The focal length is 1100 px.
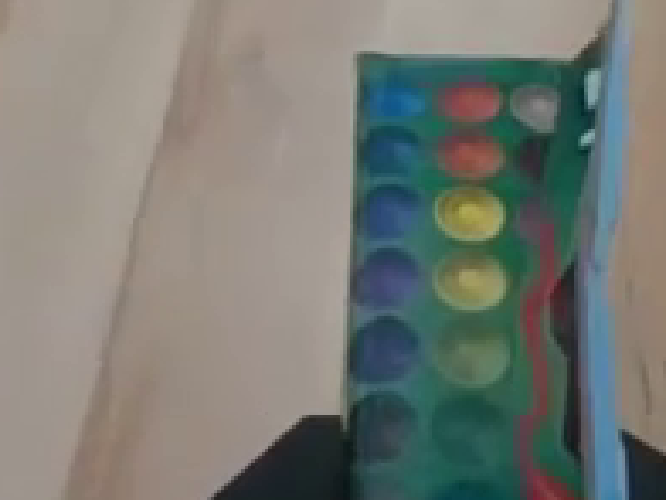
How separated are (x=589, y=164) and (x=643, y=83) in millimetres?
153

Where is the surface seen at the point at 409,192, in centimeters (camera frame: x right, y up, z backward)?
(0.8, 0.6, -11.2)

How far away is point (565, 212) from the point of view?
10.9 centimetres

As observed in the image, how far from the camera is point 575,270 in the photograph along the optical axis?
103mm

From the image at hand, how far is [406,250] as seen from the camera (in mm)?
108

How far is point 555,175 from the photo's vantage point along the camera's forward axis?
0.367ft

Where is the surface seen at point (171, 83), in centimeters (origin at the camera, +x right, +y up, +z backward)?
(-3.7, 3.9, -25.9)

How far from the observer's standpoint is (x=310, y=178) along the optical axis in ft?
0.794

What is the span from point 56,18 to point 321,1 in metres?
0.065

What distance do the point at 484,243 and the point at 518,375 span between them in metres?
0.015

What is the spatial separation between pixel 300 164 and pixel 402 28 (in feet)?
0.154

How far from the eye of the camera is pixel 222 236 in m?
0.235

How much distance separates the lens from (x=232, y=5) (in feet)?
0.894

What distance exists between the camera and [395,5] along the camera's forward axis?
10.62 inches

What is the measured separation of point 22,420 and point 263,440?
4.7 cm

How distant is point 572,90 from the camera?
0.387 feet

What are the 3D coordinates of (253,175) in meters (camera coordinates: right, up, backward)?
(-0.017, 0.016, -0.244)
